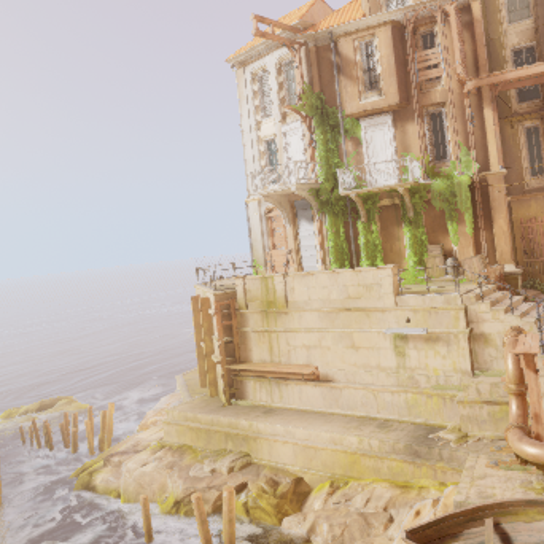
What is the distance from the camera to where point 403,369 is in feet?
61.8

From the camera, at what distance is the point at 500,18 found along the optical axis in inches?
870

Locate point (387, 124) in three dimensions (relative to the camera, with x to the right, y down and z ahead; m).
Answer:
(5.66, -7.20, 23.65)

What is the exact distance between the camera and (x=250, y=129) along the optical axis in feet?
96.4

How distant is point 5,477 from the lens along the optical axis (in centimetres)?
3033

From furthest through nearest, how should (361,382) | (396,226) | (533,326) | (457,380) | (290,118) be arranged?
(290,118), (396,226), (361,382), (457,380), (533,326)

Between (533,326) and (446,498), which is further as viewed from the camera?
(533,326)

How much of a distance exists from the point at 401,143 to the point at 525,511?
16510mm

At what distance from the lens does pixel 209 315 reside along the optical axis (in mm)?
25635

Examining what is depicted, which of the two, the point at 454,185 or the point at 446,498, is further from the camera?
the point at 454,185

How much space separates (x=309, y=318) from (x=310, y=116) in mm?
10702

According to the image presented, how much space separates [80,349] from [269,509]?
58.6 m

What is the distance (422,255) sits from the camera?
76.5 ft

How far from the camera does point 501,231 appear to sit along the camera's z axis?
2134 cm

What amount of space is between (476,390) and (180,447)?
13.2m

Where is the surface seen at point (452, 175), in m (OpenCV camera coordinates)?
(8.44, -4.51, 22.45)

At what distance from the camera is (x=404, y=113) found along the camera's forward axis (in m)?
23.3

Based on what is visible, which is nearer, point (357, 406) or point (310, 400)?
point (357, 406)

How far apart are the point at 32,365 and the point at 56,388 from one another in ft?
54.7

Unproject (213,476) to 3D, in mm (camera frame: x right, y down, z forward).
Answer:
(-2058, 7743, 20873)

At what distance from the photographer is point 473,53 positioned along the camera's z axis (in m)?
21.4

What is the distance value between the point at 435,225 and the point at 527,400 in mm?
9819

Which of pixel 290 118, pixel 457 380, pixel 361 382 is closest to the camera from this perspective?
pixel 457 380
